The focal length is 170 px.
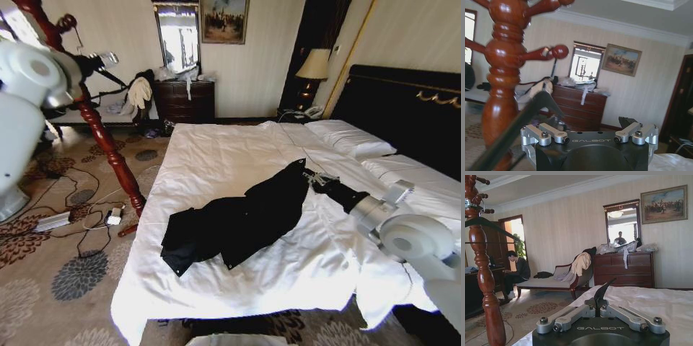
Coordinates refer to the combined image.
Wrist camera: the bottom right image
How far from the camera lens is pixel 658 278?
339.2 centimetres

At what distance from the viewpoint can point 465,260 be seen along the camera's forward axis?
4.96 m

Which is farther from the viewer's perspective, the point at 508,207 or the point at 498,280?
the point at 508,207

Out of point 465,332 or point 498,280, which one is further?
point 498,280

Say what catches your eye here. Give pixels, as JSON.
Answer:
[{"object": "clothes hanger", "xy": [497, 228]}]

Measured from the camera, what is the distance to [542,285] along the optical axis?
3804mm

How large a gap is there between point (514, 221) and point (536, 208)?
0.95 metres

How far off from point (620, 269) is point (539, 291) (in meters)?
2.35

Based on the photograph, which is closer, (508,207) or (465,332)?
(465,332)

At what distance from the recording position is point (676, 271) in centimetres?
323.2

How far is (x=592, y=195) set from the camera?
150.49 inches

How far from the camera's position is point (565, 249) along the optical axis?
14.139 ft

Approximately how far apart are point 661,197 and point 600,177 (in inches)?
52.68

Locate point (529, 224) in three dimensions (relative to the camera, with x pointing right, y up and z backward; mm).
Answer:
(-1357, 985, -4748)

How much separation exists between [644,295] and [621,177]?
2.90 m

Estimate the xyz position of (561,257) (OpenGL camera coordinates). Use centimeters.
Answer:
(-44.0, 7.1, -439.4)

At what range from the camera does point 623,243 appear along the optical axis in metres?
3.57

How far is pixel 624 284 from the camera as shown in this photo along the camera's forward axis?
3.22 m
